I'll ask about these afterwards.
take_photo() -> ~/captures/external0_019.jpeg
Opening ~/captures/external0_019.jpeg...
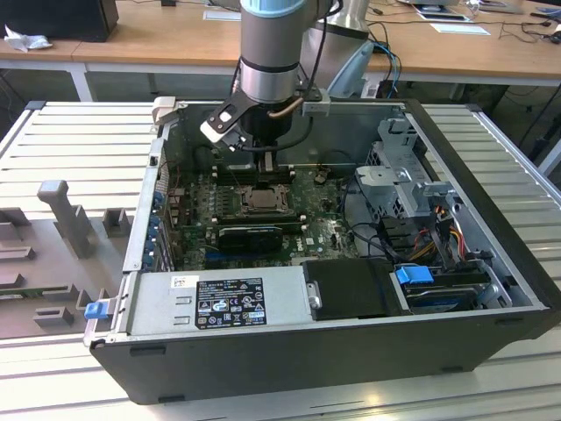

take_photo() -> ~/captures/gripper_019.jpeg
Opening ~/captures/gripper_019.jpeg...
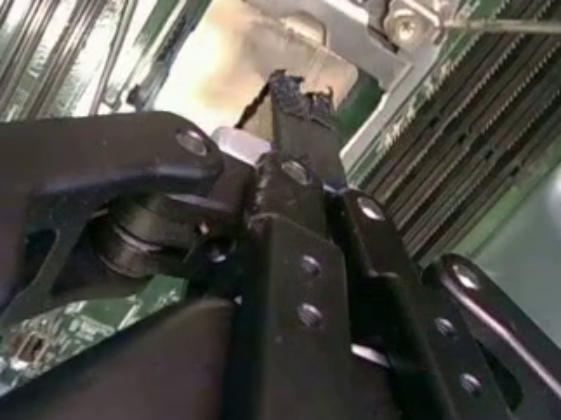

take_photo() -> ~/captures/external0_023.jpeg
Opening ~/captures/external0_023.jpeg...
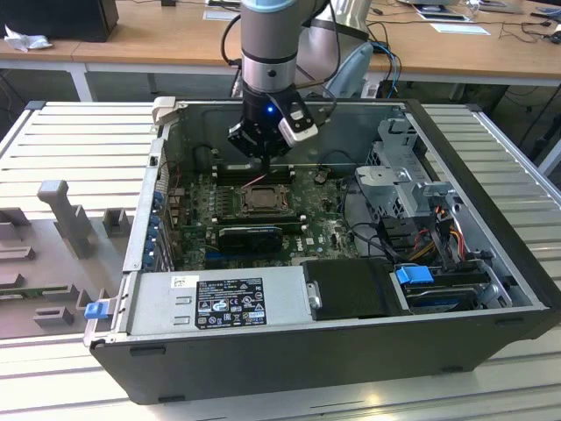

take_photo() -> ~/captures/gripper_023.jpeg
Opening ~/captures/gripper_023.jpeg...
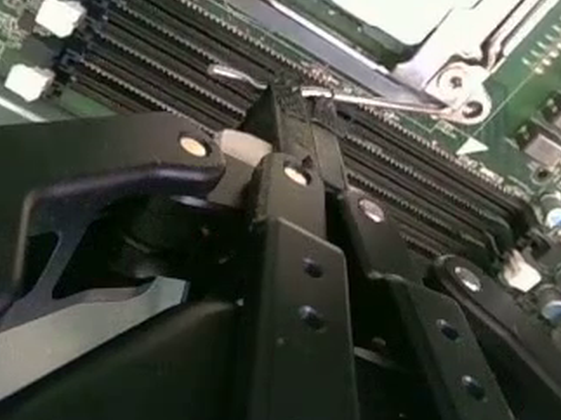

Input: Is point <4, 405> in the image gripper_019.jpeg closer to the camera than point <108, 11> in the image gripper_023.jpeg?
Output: yes
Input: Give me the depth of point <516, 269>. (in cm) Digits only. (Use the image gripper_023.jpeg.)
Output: 20
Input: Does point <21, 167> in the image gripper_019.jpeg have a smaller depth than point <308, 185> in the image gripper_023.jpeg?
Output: yes
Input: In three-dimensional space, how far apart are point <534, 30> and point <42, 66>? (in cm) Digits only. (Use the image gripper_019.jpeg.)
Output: 13
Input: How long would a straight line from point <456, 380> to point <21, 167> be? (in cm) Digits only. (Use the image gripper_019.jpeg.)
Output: 6
